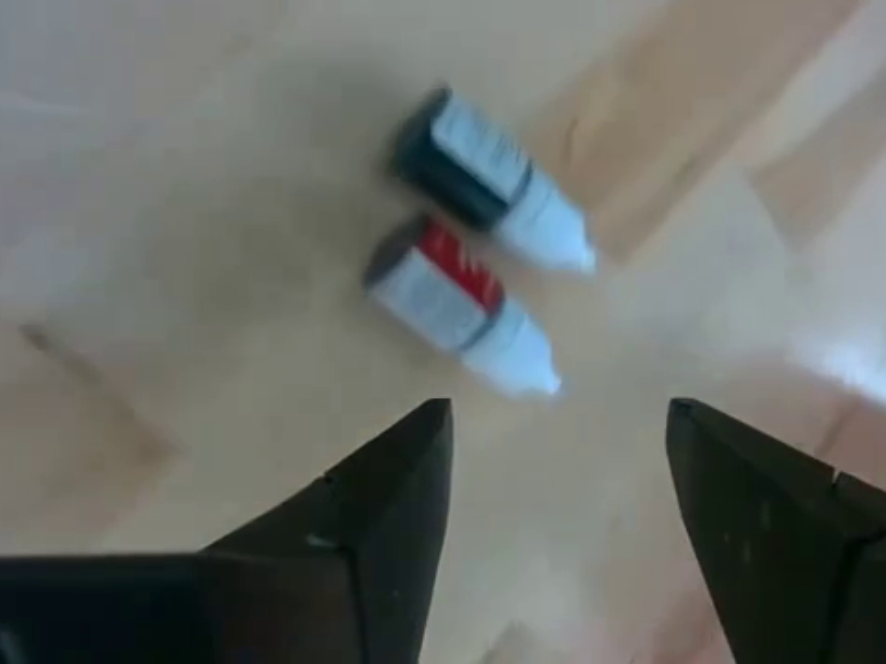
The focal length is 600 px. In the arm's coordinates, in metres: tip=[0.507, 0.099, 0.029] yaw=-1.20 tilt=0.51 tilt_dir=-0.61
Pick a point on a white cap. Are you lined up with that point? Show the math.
White cap: pixel (508, 356)
Where the gripper would land: (499, 397)
Gap right in the image: about -0.004 m
Gap up in the image: about 0.011 m
Image right, in the arm's axes = (cos(yaw), sin(yaw)) = (cos(-1.20), sin(-1.20)) = (0.362, -0.932)
Image up, in the arm's axes = (-sin(yaw), cos(yaw)) = (0.932, 0.362)
Move = gap right * image right + gap up * image up = -0.004 * (0.362, -0.932) + 0.011 * (0.932, 0.362) = (0.009, 0.008) m
Target = tip + move = (0.507, 0.099) + (0.009, 0.008) = (0.516, 0.107) m
Length of the move = sqrt(0.009^2 + 0.008^2) = 0.012 m
Lined up (within 0.02 m)? 0.012 < 0.02, so yes
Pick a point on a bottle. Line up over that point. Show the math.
Bottle: pixel (458, 159)
Where the gripper would land: (499, 397)
Gap right in the image: about -0.017 m
Gap up in the image: about 0.050 m
Image right, in the arm's axes = (cos(yaw), sin(yaw)) = (cos(-1.20), sin(-1.20)) = (0.362, -0.932)
Image up, in the arm's axes = (-sin(yaw), cos(yaw)) = (0.932, 0.362)
Move = gap right * image right + gap up * image up = -0.017 * (0.362, -0.932) + 0.050 * (0.932, 0.362) = (0.040, 0.034) m
Target = tip + move = (0.507, 0.099) + (0.040, 0.034) = (0.547, 0.133) m
Length of the move = sqrt(0.040^2 + 0.034^2) = 0.052 m
Lined up already (within 0.02 m)? 0.052 >= 0.02, so no
